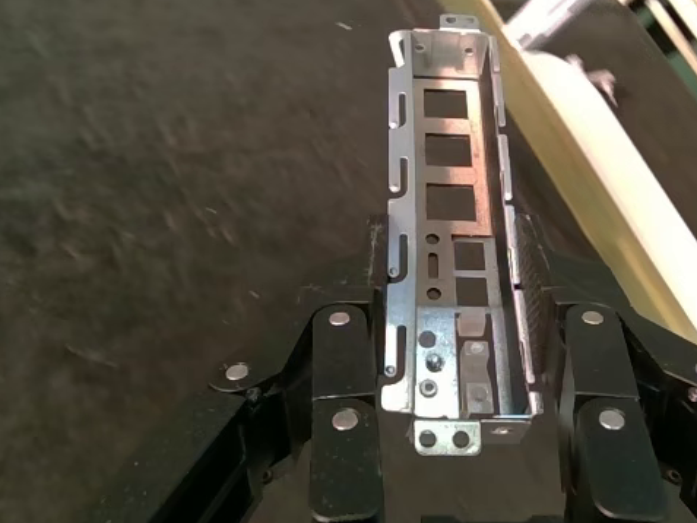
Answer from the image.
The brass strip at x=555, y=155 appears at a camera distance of 0.343 meters.
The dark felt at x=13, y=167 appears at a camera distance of 0.212 meters.
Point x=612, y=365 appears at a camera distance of 0.103 meters.
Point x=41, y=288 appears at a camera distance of 0.197 meters.
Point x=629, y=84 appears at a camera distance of 1.283 meters.
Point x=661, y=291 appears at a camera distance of 0.335 meters.
